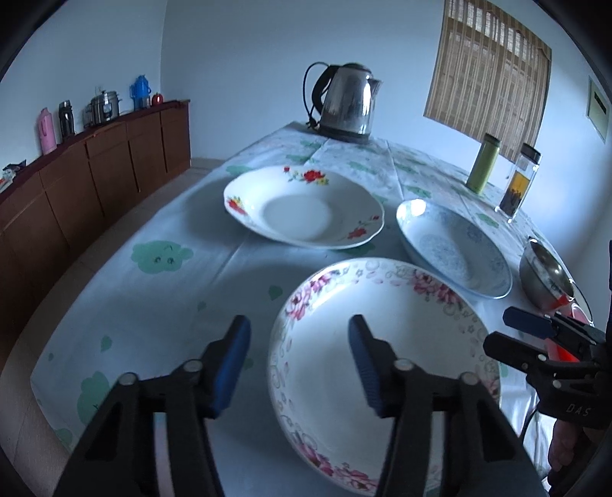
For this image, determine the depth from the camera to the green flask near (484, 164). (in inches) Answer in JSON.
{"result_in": 18}

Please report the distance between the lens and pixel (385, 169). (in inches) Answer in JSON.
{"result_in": 18}

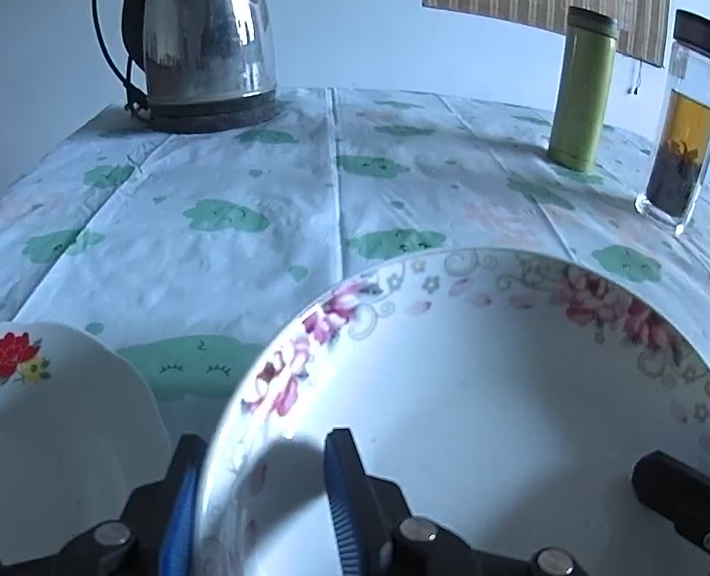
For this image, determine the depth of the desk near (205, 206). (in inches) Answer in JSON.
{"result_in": 13}

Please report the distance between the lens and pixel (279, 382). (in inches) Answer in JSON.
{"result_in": 5}

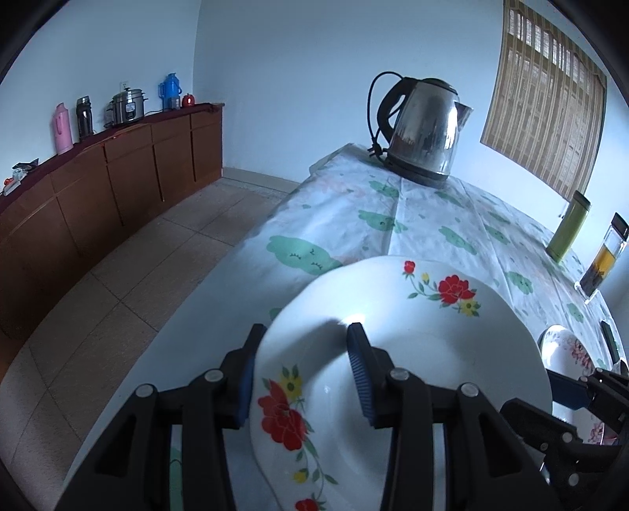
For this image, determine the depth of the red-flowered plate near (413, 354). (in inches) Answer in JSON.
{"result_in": 5}

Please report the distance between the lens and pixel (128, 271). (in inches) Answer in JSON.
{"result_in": 46}

